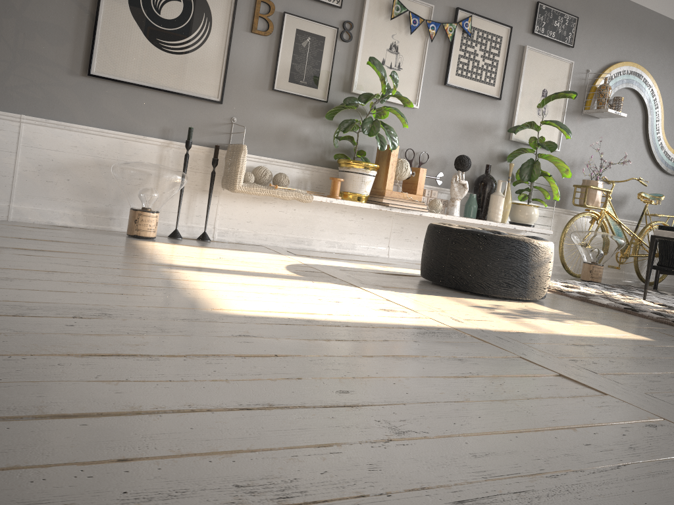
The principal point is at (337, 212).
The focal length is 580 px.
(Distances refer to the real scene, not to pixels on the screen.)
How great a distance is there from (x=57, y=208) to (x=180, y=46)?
1226mm

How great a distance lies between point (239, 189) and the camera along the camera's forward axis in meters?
3.57

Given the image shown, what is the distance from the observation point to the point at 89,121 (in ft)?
11.3

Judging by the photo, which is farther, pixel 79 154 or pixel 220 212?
pixel 220 212

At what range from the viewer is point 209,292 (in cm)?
211

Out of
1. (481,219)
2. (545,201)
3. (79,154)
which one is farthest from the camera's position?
(545,201)

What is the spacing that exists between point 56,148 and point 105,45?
0.67m

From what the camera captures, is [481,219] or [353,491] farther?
[481,219]

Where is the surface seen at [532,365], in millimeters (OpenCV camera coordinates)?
(586, 459, 1749)

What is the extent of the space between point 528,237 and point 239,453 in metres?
2.64

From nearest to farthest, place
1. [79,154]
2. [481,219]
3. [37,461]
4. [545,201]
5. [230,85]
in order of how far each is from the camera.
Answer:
[37,461] → [79,154] → [230,85] → [481,219] → [545,201]

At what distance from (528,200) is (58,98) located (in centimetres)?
356

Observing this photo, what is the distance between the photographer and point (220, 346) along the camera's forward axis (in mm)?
1442

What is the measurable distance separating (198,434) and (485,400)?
2.32ft

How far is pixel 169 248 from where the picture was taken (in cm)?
309

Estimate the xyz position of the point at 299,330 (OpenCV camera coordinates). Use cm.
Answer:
(-11, 35, 175)

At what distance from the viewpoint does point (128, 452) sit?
2.81ft

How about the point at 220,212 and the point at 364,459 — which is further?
the point at 220,212

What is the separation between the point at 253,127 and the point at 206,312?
7.51ft

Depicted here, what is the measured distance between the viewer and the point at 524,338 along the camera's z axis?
7.02 ft

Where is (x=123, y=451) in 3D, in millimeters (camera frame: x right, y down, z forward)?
(-314, 351, 856)

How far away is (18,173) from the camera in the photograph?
330 cm

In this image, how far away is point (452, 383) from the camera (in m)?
1.45
